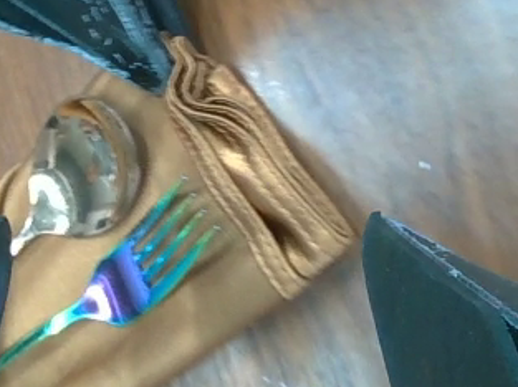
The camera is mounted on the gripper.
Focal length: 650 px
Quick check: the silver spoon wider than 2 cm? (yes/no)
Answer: yes
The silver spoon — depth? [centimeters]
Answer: 19.4 cm
